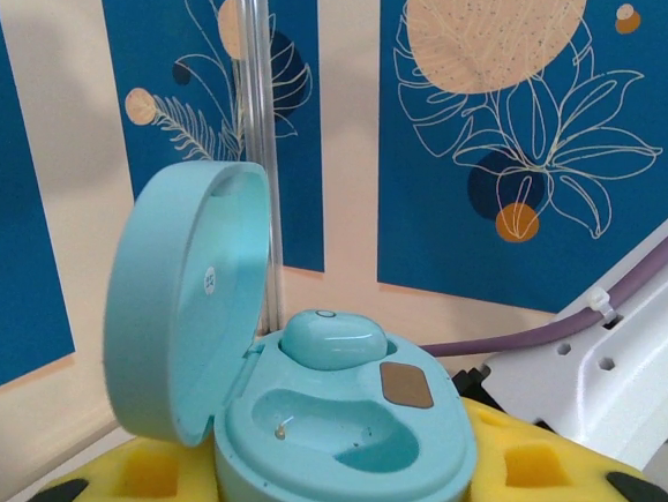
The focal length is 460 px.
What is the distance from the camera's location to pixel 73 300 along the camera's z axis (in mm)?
590

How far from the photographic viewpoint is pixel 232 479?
6.5cm

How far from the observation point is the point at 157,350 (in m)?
0.061

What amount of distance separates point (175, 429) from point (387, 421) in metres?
0.033

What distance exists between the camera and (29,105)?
0.518 meters

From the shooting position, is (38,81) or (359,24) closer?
(38,81)

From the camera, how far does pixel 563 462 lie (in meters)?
0.070

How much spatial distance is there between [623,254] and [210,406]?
68.0 centimetres

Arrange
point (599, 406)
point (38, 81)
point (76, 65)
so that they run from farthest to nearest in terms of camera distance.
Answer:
point (76, 65) > point (38, 81) > point (599, 406)

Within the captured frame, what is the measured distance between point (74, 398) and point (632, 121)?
32.15 inches

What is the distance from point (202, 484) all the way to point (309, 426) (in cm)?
1.9

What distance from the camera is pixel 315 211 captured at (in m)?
0.850

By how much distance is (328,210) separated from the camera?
2.739ft

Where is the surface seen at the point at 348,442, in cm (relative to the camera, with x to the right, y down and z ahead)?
(0.2, 3.1, 7.3)

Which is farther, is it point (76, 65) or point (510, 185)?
point (510, 185)

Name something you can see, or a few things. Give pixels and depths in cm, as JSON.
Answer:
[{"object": "open charging case", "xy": [351, 449], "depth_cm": 7.2}]

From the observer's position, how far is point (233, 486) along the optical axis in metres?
0.065

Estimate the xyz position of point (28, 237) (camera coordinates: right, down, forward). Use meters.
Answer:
(-0.360, -0.016, 0.533)
